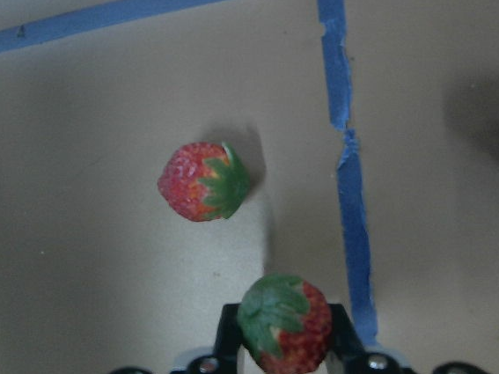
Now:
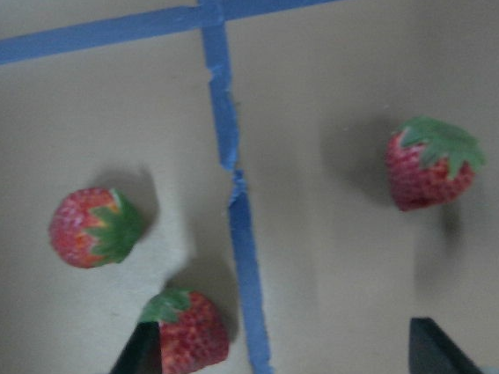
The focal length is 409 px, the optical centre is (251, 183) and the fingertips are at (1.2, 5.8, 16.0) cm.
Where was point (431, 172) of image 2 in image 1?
out of view
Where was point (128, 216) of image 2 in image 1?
[239, 171]
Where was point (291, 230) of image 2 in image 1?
[406, 196]
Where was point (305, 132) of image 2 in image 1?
[427, 90]
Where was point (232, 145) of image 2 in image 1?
[345, 103]
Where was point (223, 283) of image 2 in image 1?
[329, 251]
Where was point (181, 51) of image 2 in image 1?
[294, 5]
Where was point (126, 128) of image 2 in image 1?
[235, 85]
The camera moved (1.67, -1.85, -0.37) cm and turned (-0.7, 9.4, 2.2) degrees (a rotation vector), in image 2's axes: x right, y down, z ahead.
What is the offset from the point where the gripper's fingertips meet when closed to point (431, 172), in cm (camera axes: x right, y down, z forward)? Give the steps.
Match in image 1: out of view, so can't triangulate
Depth ~ 13.6 cm
Right of the camera = (x - centre x) * depth / focal length = (431 - 251) * 13.6 / 409 = 6.0 cm
Down from the camera = (y - centre y) * depth / focal length = (172 - 183) * 13.6 / 409 = -0.4 cm
Offset = (right, down, depth) - fingertips = (6.0, -0.4, 13.6) - (1.2, 5.8, 16.0) = (4.8, -6.2, -2.4) cm
Is that point where the fingertips would close? no
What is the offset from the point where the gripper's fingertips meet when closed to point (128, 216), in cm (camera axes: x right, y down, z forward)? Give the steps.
Match in image 1: (239, 171)
Lens distortion: small
Without the rotation = (239, 171) rotated by (0.7, -9.4, -2.2) degrees = (170, 168)
Disparity in y = 168 - 216 = -48 px
Pixels from centre = 168 - 183 = -15 px
Depth = (focal length * move down - pixels from centre * move ahead) / disparity = (409 * (-1.85) - (-15) * (-0.37)) / (-48) = (-756.65 - 5.55) / (-48) = -762.2 / (-48) = 15.9 cm
Right of the camera = (x - centre x) * depth / focal length = (128 - 251) * 15.9 / 409 = -4.8 cm
Down from the camera = (y - centre y) * depth / focal length = (216 - 183) * 15.9 / 409 = 1.3 cm
Offset = (right, down, depth) - fingertips = (-4.8, 1.3, 15.9) - (1.2, 5.8, 16.0) = (-6.0, -4.5, -0.1) cm
Is that point where the fingertips would close? no
